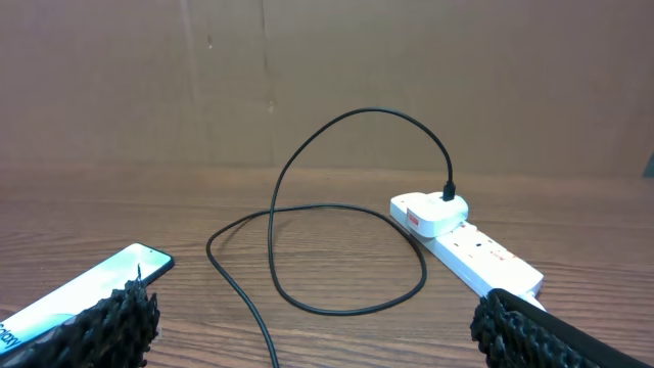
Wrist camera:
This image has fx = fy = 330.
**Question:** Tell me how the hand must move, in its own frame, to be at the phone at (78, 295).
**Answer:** Left: 255 millimeters; down: 176 millimeters; forward: 187 millimeters

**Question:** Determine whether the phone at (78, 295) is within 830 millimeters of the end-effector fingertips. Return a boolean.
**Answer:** True

